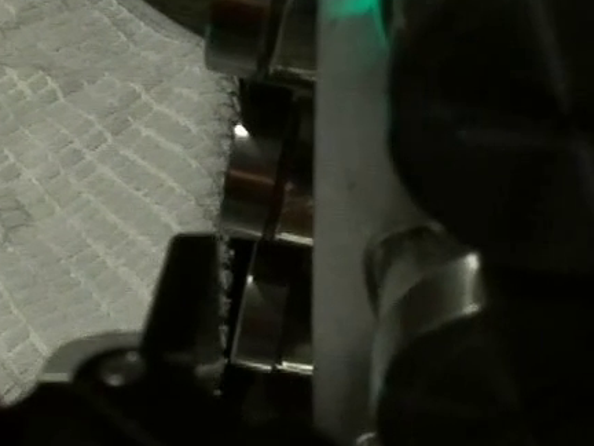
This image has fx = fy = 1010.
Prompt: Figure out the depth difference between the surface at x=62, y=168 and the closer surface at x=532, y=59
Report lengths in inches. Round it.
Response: It's 14 inches deeper.

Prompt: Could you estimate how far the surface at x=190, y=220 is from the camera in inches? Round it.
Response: Approximately 16 inches.

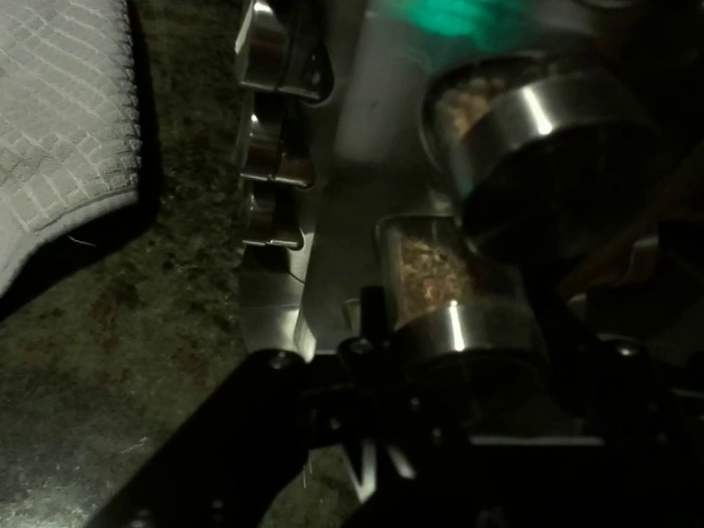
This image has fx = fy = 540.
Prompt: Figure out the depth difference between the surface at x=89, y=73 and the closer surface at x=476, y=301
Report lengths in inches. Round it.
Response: It's 10 inches deeper.

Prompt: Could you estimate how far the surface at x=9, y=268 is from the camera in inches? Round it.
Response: Approximately 12 inches.

